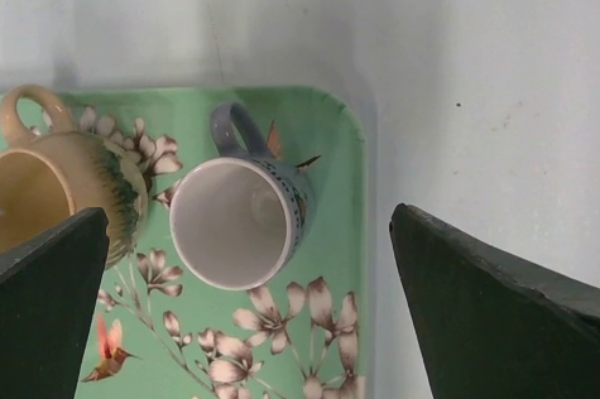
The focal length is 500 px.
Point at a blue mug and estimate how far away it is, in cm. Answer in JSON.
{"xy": [241, 207], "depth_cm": 31.5}
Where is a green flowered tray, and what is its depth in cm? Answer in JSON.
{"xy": [250, 376], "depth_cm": 35.4}
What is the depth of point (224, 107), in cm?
27.3
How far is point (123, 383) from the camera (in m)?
0.399
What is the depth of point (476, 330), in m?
0.093
